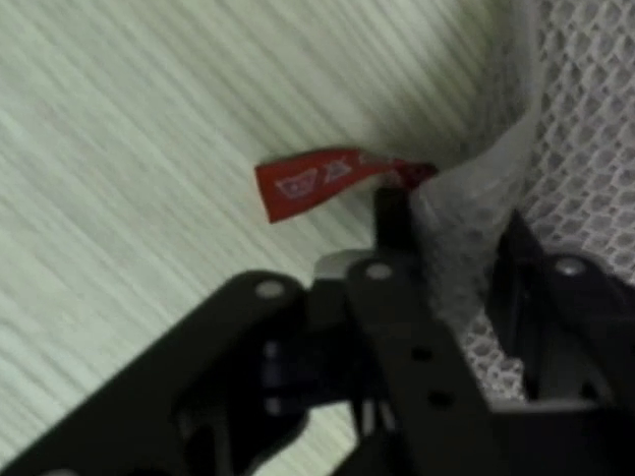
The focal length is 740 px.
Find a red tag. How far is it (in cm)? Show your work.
Pixel: (303, 179)
Edge pixels: (261, 194), (404, 160)
Size in the image = √((404 - 261)² + (194 - 160)²) = 147 px
Actual size ≈ 3.3 cm
Depth = focal length × actual size / size in the image = 740 × 3.3 / 147 = 16.6 cm
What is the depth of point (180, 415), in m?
0.095
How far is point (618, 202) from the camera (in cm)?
17.3
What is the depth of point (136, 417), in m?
0.092
